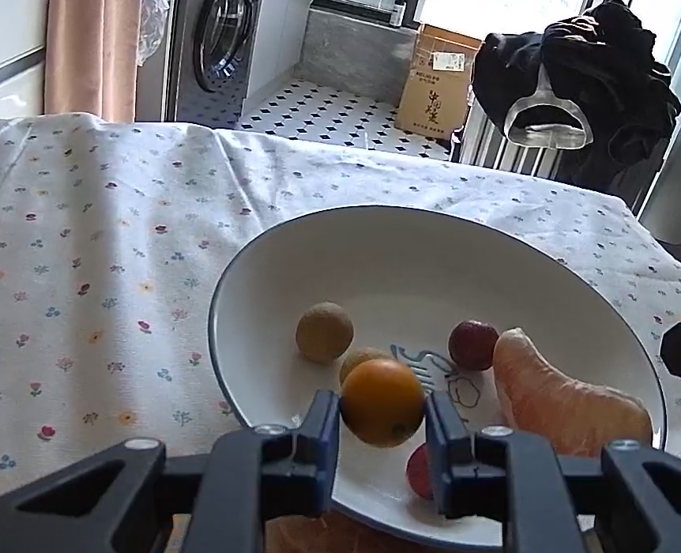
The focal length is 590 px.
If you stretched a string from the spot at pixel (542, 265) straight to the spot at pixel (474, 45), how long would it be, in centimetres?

That's roughly 224.5 centimeters.

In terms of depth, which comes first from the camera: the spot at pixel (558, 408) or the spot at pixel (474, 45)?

the spot at pixel (558, 408)

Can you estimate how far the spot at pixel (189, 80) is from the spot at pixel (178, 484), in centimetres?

Looks like 171.7 centimeters.

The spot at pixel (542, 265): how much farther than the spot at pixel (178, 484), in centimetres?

22.3 centimeters, approximately.

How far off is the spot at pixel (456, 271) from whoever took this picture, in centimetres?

About 31.8 centimeters from the camera.

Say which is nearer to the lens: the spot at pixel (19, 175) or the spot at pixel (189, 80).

It's the spot at pixel (19, 175).

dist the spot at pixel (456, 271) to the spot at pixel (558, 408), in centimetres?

~11.3 centimeters

